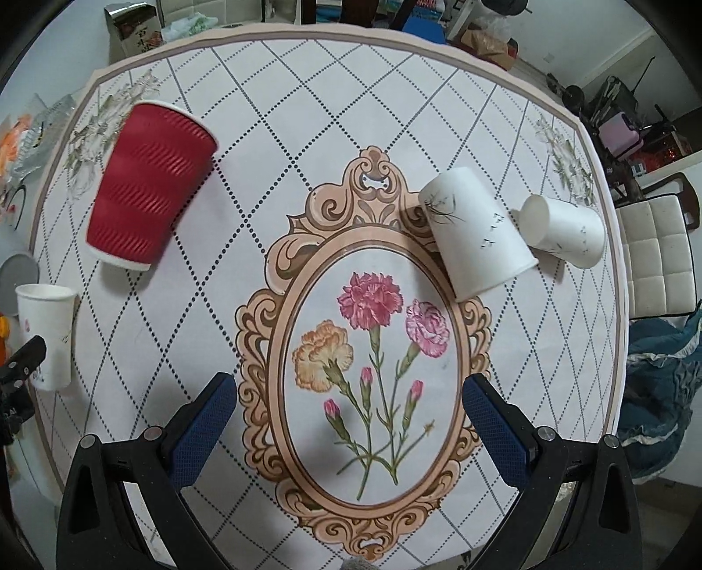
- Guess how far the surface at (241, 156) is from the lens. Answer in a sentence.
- Along the camera's viewing axis, the surface at (241, 156) is 19.0 cm out.
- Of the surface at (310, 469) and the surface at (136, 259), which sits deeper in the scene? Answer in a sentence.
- Ranking the surface at (310, 469) and the surface at (136, 259) by depth, the farther comes out as the surface at (310, 469).
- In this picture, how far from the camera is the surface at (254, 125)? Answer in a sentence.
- The distance from the camera to the surface at (254, 125) is 19.3 cm.
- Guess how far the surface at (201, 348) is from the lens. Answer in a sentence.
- The range from the camera to the surface at (201, 348) is 17.6 cm.
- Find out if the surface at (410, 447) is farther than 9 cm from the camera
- yes
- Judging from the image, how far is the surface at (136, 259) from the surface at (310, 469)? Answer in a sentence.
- The distance separating the surface at (136, 259) and the surface at (310, 469) is roughly 20.0 cm.
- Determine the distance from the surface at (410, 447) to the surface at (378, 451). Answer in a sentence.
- The distance from the surface at (410, 447) to the surface at (378, 451) is 2.7 cm.
